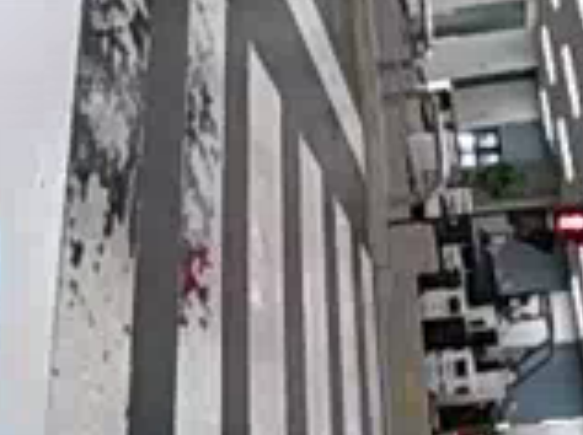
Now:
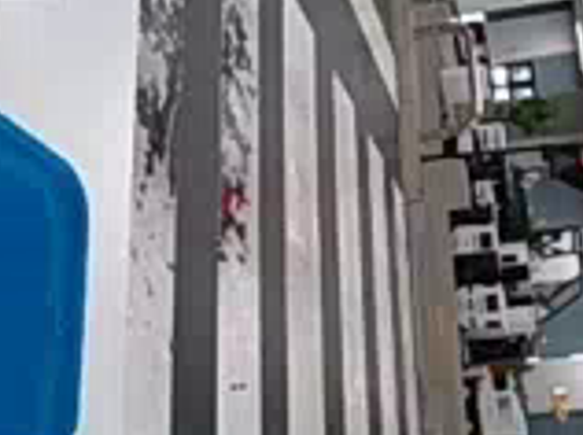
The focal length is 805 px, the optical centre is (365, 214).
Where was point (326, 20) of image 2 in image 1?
[293, 85]
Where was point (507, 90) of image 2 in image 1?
[473, 156]
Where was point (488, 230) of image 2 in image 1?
[457, 294]
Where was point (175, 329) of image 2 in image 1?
[131, 396]
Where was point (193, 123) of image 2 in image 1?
[153, 184]
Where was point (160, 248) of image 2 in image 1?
[116, 311]
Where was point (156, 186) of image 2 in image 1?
[114, 247]
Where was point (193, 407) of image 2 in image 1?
out of view
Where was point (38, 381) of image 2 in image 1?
out of view
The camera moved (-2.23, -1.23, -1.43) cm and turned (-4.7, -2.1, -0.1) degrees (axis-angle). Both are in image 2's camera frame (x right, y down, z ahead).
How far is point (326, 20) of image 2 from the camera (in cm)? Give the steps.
Same point in image 1: (293, 85)
Lens distortion: small
Corrected for the turn = (293, 85) rotated by (4.7, 2.1, 0.1) degrees = (322, 17)
Parallax in x = 322 - 326 = -4 px, too small to triangulate
Depth by eye ≈ 469.8 cm
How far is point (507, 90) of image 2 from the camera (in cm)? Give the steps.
Same point in image 1: (473, 156)
Lens distortion: small
Corrected for the turn = (473, 156) rotated by (4.7, 2.1, 0.1) degrees = (505, 89)
Parallax in x = 505 - 507 = -2 px, too small to triangulate
Depth by eye ≈ 687.1 cm
